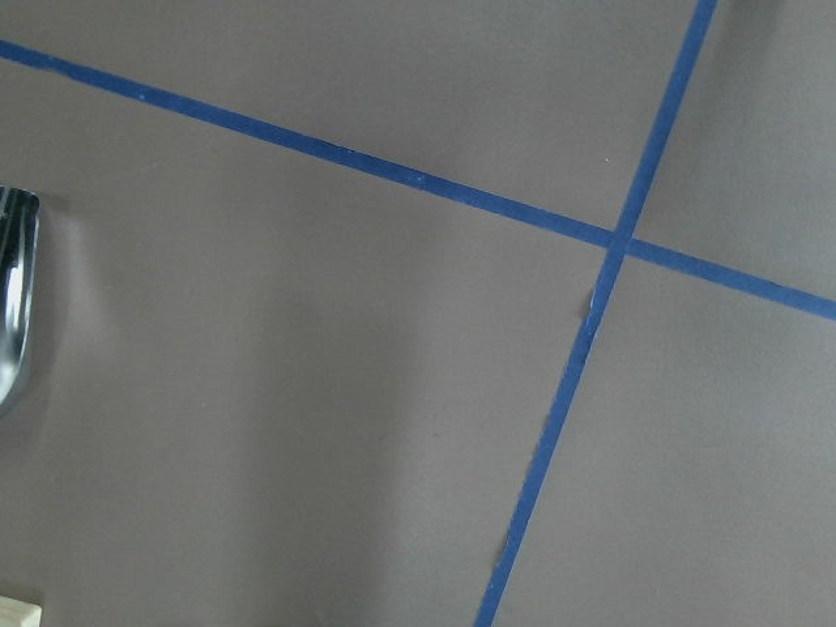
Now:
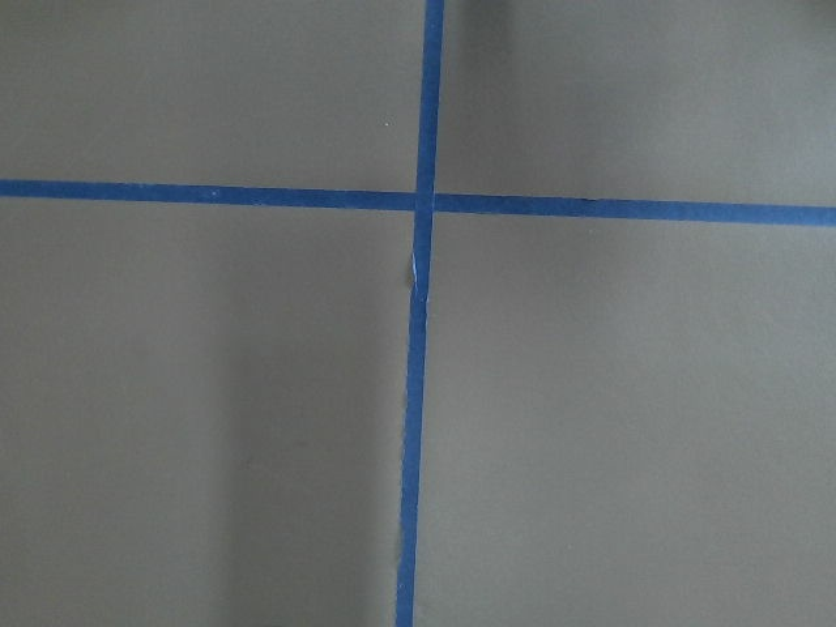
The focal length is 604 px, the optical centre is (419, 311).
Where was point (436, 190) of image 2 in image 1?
[635, 235]
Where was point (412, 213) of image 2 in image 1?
[605, 250]
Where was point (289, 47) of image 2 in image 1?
[533, 57]
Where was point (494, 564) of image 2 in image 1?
[583, 590]
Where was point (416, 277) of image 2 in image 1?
[590, 311]
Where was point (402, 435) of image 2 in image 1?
[534, 452]
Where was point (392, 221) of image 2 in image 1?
[584, 252]
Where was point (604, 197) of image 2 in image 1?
[790, 286]
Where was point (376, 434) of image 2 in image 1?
[509, 445]
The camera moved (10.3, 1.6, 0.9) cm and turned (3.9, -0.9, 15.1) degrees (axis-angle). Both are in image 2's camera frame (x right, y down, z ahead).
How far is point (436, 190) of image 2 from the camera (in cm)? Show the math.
Match in image 1: (635, 235)
Lens distortion: small
Without the rotation = (635, 235) rotated by (-3.9, 0.9, -15.1) degrees = (622, 221)
Disparity in x = 622 - 436 = 186 px
Pixels from centre = 622 - 419 = 203 px
Depth = (focal length * move right - pixels from centre * move ahead) / disparity = (604 * 10.3 - 203 * 0.9) / 186 = (6221.2 - 182.7) / 186 = 6038.5 / 186 = 32.5 cm
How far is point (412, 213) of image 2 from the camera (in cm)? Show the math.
Match in image 1: (605, 250)
Lens distortion: small
Without the rotation = (605, 250) rotated by (-3.9, 0.9, -15.1) degrees = (597, 243)
Disparity in x = 597 - 412 = 185 px
Pixels from centre = 597 - 419 = 178 px
Depth = (focal length * move right - pixels from centre * move ahead) / disparity = (604 * 10.3 - 178 * 0.9) / 185 = (6221.2 - 160.2) / 185 = 6061 / 185 = 32.8 cm
